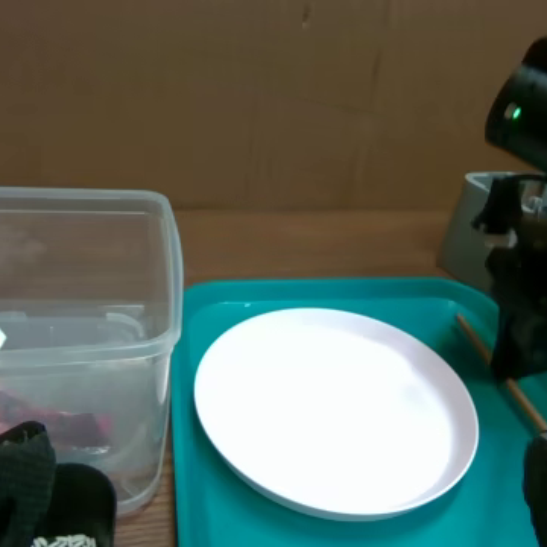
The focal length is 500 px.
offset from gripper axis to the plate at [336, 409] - Right 0.03 m / down 0.16 m
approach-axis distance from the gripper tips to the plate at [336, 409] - 0.19 m
